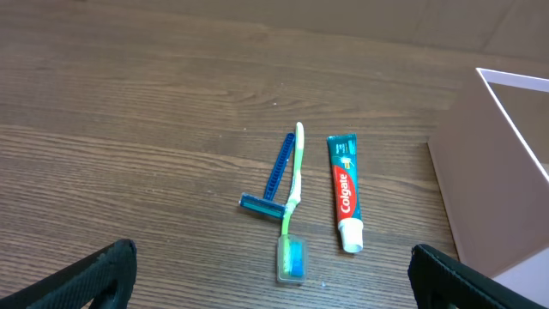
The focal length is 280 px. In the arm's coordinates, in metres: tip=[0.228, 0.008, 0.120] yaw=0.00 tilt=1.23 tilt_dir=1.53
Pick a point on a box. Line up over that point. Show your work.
Box: at (489, 142)
Going straight down, the gripper lands: below the picture
Offset right in the picture ≈ 0.189 m
Offset up in the picture ≈ 0.132 m
Picture right, in the arm's axes = (cos(yaw), sin(yaw)) = (cos(0.00), sin(0.00)) = (1.000, 0.000)
Picture up, in the arm's axes = (-sin(yaw), cos(yaw)) = (0.000, 1.000)
Move = offset right × picture right + offset up × picture up = 0.189 × (1.000, 0.000) + 0.132 × (0.000, 1.000) = (0.189, 0.132) m
Goal = tip + move = (0.228, 0.008) + (0.189, 0.132) = (0.417, 0.140) m
Distance to move = √(0.189² + 0.132²) = 0.231 m
Lined up to begin with (within 0.02 m)? 0.231 ≥ 0.02, so no
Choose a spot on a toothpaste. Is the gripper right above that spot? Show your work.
Toothpaste: at (341, 144)
Going straight down, the gripper lands: below the picture
Offset right in the picture ≈ 0.088 m
Offset up in the picture ≈ 0.188 m
Picture right, in the arm's axes = (cos(yaw), sin(yaw)) = (cos(0.00), sin(0.00)) = (1.000, 0.000)
Picture up, in the arm's axes = (-sin(yaw), cos(yaw)) = (0.000, 1.000)
Move = offset right × picture right + offset up × picture up = 0.088 × (1.000, 0.000) + 0.188 × (0.000, 1.000) = (0.088, 0.188) m
Goal = tip + move = (0.228, 0.008) + (0.088, 0.188) = (0.316, 0.196) m
Distance to move = √(0.088² + 0.188²) = 0.208 m
Lined up (within 0.02 m)? 0.208 ≥ 0.02, so no
